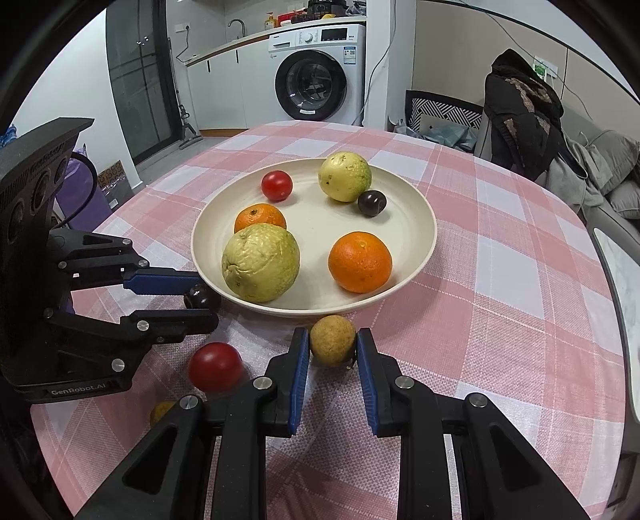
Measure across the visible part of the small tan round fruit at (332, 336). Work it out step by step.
True size ≈ 2.5 cm
Endpoints: (332, 315), (332, 367)
Apparent size = 367 - 315 = 52 px
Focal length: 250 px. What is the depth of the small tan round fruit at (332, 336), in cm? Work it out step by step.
Distance from the camera = focal length × true size / apparent size = 250 × 2.5 / 52 = 12.0 cm
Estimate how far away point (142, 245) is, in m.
0.209
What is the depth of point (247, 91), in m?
1.354
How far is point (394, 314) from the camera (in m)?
0.154
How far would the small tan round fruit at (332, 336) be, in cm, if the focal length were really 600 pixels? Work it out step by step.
Distance from the camera = focal length × true size / apparent size = 600 × 2.5 / 52 = 28.8 cm
